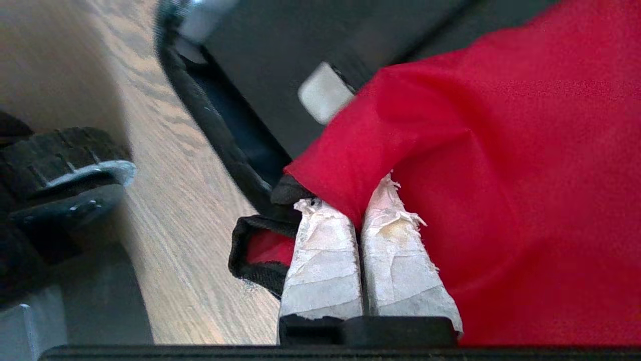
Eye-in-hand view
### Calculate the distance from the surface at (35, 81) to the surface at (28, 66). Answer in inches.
0.8

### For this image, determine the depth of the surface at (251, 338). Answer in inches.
16.1

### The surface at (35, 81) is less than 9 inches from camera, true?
nope

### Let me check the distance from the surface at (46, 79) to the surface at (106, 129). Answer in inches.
4.7

